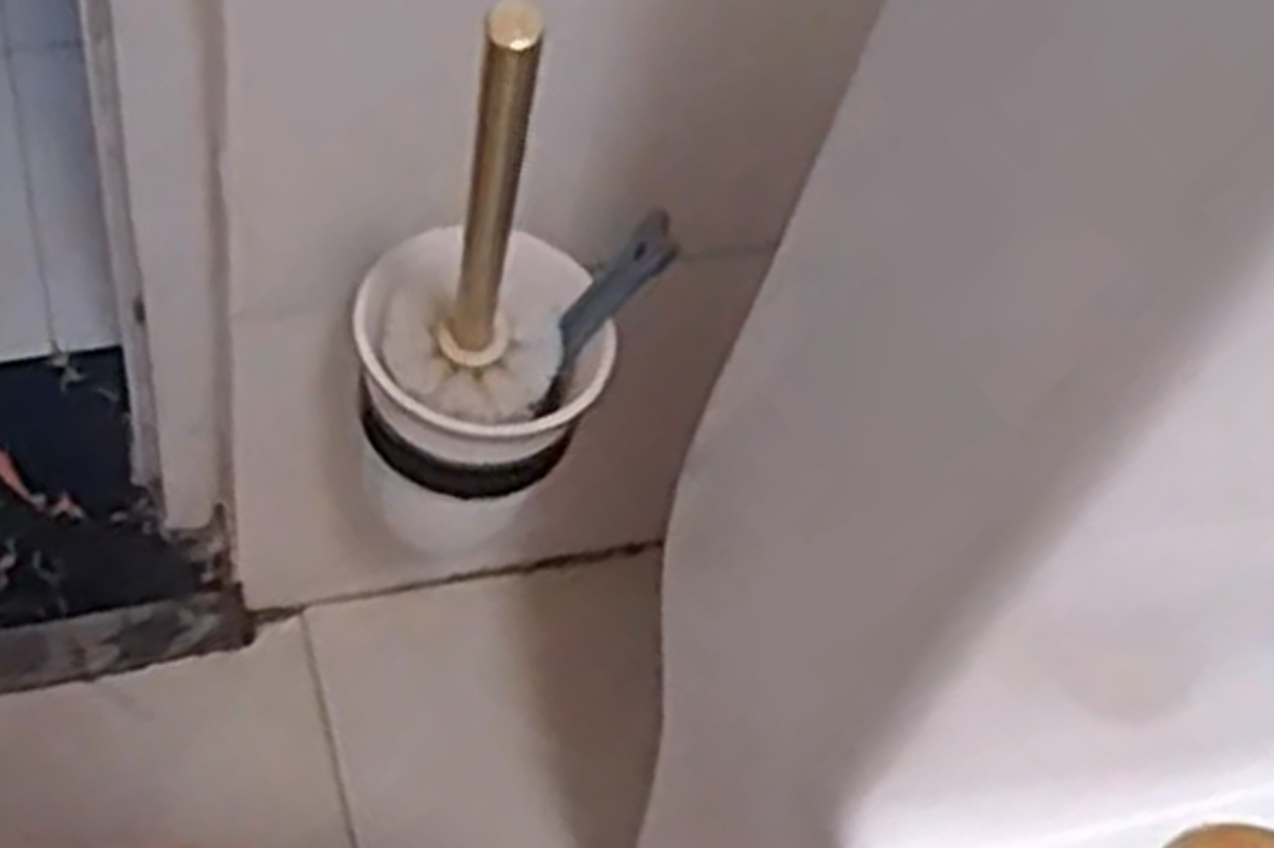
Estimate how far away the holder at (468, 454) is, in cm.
71.5
